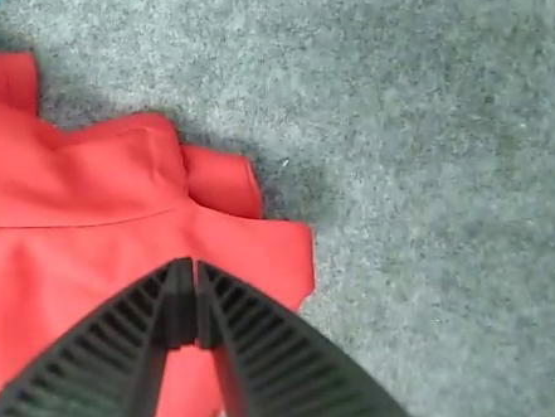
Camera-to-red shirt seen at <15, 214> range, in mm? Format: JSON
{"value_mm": 161}
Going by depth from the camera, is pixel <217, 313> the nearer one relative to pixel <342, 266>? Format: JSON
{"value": true}
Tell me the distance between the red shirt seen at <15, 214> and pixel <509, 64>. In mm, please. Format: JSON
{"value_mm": 173}
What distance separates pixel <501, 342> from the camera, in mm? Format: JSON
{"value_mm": 248}
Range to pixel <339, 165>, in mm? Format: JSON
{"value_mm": 218}
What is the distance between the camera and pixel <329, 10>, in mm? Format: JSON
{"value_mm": 198}
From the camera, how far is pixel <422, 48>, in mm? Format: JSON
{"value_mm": 204}
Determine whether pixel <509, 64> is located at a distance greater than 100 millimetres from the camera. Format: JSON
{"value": true}
